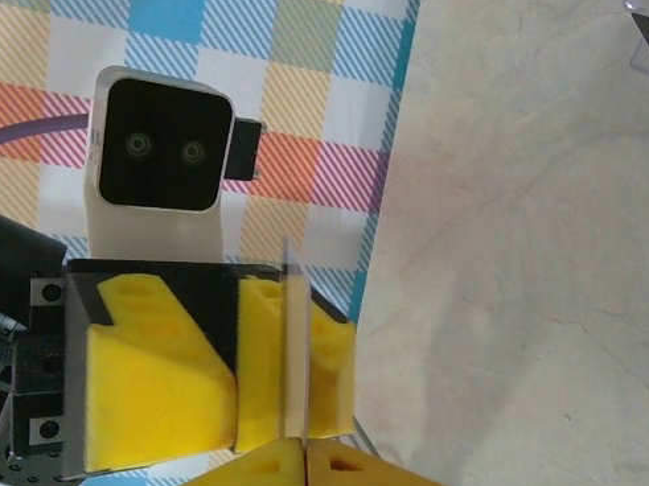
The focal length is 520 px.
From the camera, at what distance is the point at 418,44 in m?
0.630

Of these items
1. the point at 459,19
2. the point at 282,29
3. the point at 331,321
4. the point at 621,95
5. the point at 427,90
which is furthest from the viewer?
the point at 282,29

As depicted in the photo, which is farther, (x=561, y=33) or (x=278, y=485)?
(x=561, y=33)

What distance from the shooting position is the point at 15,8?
602 mm

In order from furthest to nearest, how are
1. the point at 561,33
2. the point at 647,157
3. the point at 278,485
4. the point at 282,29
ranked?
the point at 282,29 → the point at 561,33 → the point at 647,157 → the point at 278,485

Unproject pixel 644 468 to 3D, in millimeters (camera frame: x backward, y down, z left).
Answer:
(-274, 119, -169)

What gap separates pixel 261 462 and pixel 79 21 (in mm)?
683

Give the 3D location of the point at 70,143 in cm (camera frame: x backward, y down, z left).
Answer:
(-62.8, -12.2, 31.2)

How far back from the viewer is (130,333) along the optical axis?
0.117 meters

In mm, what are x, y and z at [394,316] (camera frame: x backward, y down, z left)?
(-590, 84, -79)

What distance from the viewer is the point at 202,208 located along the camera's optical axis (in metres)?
0.189

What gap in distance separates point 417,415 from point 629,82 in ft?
1.105

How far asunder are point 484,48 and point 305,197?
1.041ft

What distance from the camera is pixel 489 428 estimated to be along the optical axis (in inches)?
15.77

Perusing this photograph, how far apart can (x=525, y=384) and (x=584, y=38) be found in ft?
0.792

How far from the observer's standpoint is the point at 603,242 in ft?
1.063

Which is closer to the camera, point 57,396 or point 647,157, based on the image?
point 57,396

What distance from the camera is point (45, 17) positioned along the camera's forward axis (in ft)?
2.007

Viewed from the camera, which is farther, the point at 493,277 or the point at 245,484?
the point at 493,277

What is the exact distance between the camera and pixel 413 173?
596 mm

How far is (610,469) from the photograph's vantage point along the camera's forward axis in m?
0.294

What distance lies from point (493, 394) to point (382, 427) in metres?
0.212

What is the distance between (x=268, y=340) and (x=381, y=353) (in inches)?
19.34
